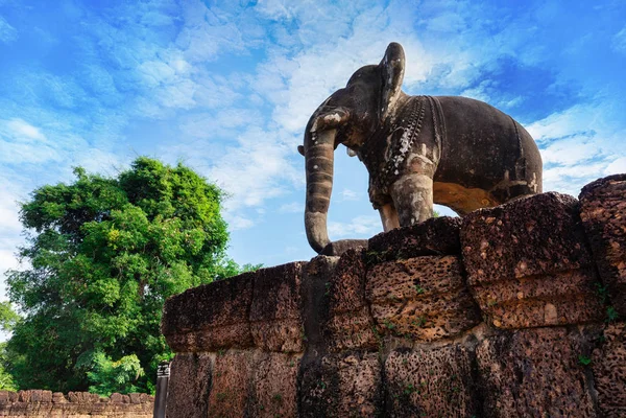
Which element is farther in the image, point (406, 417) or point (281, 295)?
point (281, 295)

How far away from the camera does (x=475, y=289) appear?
1.95 meters

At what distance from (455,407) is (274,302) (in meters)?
1.20

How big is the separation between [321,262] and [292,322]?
376 millimetres

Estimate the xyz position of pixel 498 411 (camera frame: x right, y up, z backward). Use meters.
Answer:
(0.71, -0.77, -1.79)

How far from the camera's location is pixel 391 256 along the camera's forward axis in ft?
7.59

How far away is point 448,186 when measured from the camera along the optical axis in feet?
12.1

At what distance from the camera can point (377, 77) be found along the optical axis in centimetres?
384

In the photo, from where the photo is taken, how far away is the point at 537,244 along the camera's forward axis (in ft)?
5.80

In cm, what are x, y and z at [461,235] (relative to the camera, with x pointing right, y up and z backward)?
(65, -12, -204)

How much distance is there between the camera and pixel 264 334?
2.81 metres

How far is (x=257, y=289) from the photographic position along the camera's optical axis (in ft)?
9.60

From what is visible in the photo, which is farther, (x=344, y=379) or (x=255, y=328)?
(x=255, y=328)

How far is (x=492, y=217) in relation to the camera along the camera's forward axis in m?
1.93

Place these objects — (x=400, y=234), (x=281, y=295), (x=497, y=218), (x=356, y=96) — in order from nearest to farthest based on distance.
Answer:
(x=497, y=218)
(x=400, y=234)
(x=281, y=295)
(x=356, y=96)

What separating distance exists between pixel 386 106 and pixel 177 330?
234 centimetres

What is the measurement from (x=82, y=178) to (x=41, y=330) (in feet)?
20.4

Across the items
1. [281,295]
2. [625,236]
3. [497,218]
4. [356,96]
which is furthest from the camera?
[356,96]

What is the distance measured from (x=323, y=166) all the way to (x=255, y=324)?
4.39ft

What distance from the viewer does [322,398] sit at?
2.39 meters

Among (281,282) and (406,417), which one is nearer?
(406,417)

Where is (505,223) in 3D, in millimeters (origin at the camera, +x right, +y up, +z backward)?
(777, -57, -1885)

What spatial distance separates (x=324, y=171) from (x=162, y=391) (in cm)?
395
